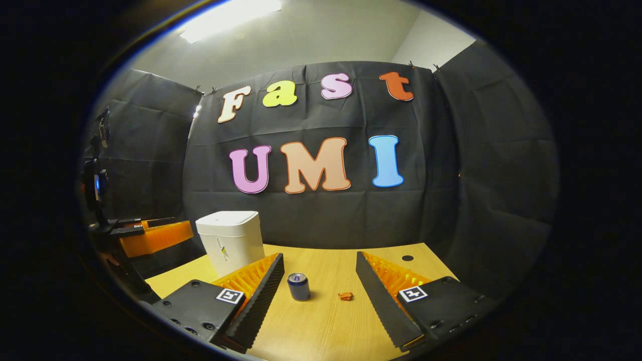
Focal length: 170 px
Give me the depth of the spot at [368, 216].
About 79.6 cm.
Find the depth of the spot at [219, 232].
That's 42.9 cm.
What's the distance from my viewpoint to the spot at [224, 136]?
Approximately 93.8 cm.
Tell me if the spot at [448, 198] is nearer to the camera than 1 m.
yes
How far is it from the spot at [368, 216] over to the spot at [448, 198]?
Approximately 47.6 cm.
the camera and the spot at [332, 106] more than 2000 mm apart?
no
